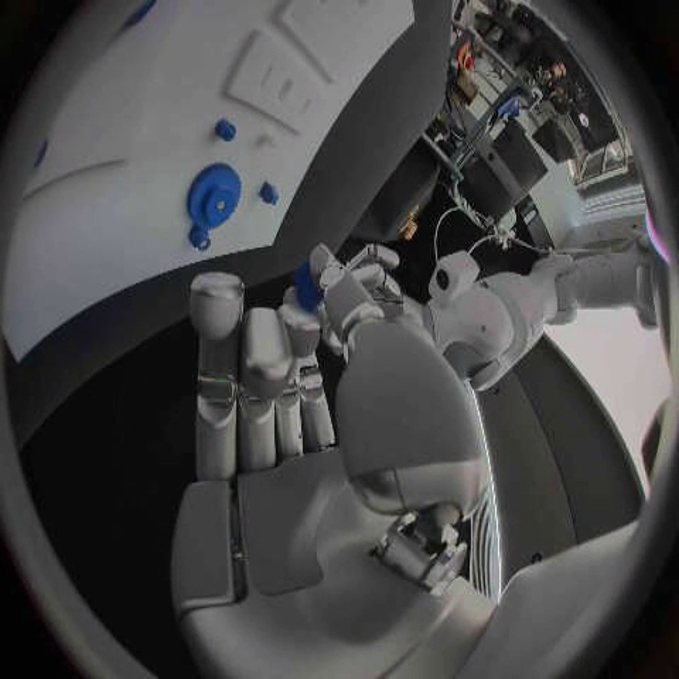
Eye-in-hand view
Input: Which one is less deep in the scene, the surface at x=171, y=279 or the surface at x=330, y=147?
Output: The surface at x=171, y=279.
Input: Is the surface at x=204, y=193 farther from the camera than the surface at x=292, y=249, or is it the other way around?
Output: The surface at x=292, y=249.
Input: Ranking the surface at x=362, y=207 and the surface at x=282, y=164 by distance from the camera, which comes out farther?
Output: The surface at x=362, y=207.
Input: Please tell me the depth of the surface at x=222, y=251 as seen from the camera. No need to be exact.
Output: 9 in.
Input: Length of the straight line joining the surface at x=362, y=207 and the surface at x=222, y=251? No need to be exact.
Output: 19 in.
